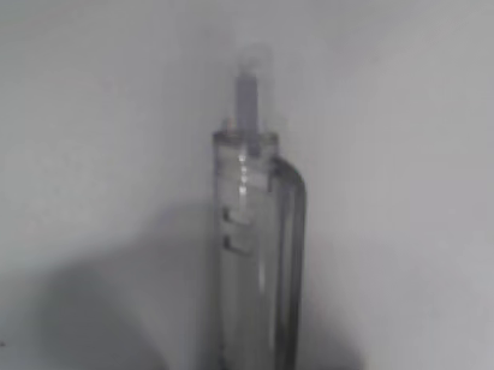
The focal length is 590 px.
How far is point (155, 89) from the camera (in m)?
0.10
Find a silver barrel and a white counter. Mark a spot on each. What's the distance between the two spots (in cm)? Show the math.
Silver barrel: pixel (254, 360), depth ≈ 10.8 cm
White counter: pixel (472, 180), depth ≈ 10.4 cm
Difference in the image plane ≈ 5.0 cm
Depth difference = 10.8 − 10.4 = 0.4 cm
Straight-line distance = √(difference in the image plane² + depth difference²) = √(5.0² + 0.4²) = 5.0 cm
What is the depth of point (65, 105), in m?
0.10
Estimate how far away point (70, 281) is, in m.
0.11
